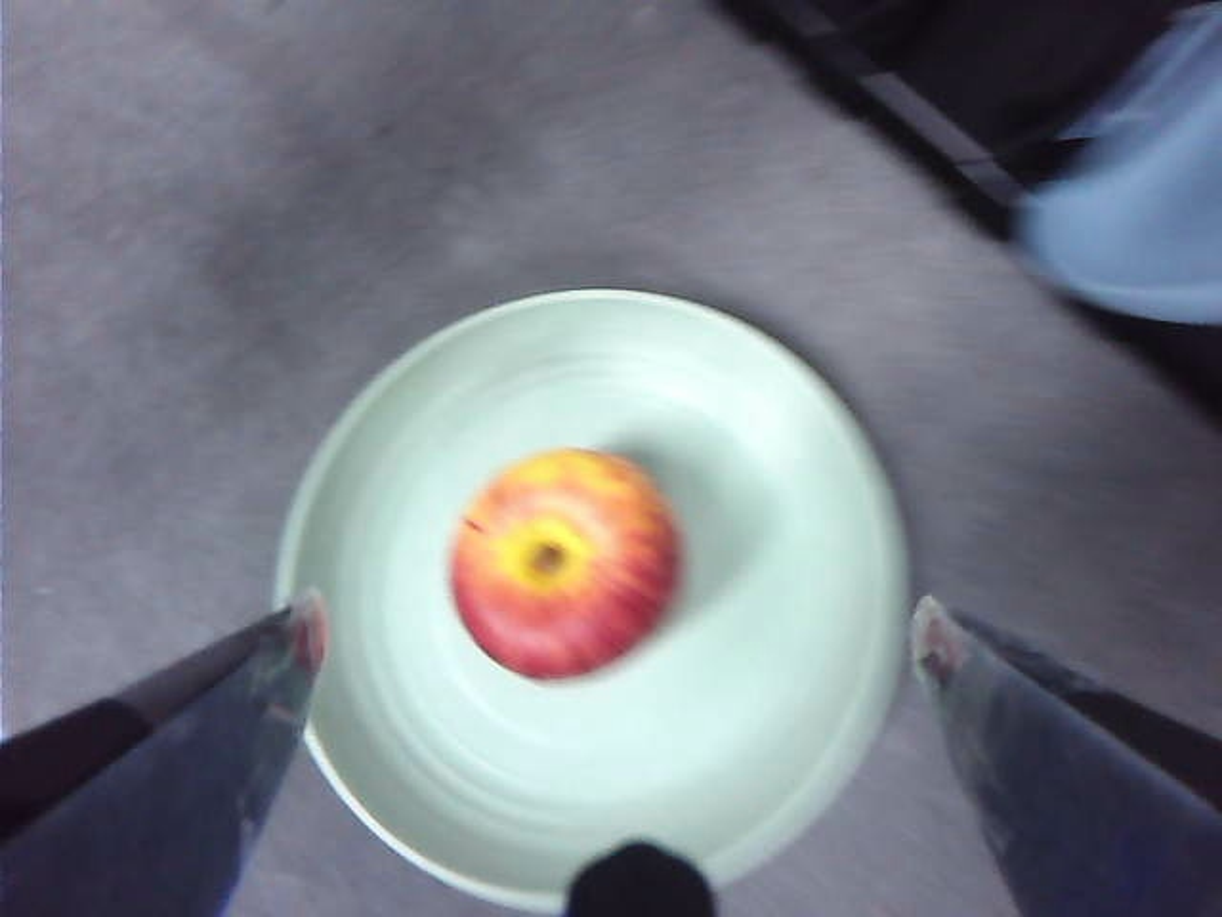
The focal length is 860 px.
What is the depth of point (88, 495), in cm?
30.9
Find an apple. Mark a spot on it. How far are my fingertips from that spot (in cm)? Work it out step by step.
Where the fingertips would meet: at (625, 622), depth ≈ 13.4 cm
Apple: at (566, 545), depth ≈ 23.0 cm
Forward = object depth - fingertip depth = 23.0 - 13.4 = 9.6 cm
Right of the fingertips ≈ -1.6 cm
Down from the fingertips ≈ -0.2 cm
Straight-line distance = √(forward² + right² + down²) = √(9.6² + (-1.6)² + (-0.2)²) = 9.7 cm
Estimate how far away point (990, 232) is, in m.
0.308
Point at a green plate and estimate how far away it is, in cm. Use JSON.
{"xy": [707, 746], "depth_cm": 28.5}
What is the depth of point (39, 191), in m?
0.327
